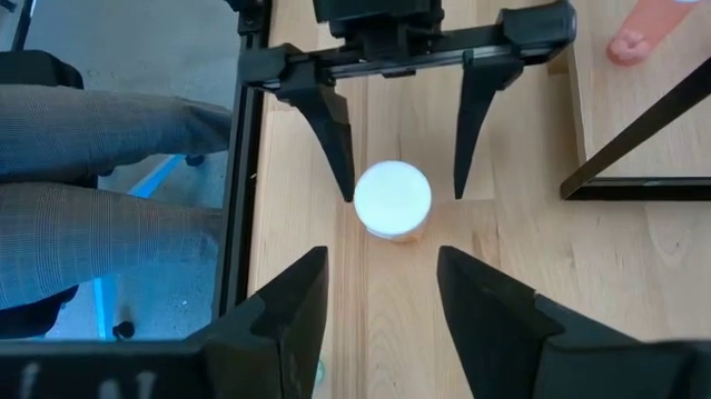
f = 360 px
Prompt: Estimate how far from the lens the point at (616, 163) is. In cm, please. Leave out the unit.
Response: 21.1

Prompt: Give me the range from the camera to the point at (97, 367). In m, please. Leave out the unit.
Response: 0.035

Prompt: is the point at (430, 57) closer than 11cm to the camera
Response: no

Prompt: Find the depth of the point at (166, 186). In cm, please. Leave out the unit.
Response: 132.3

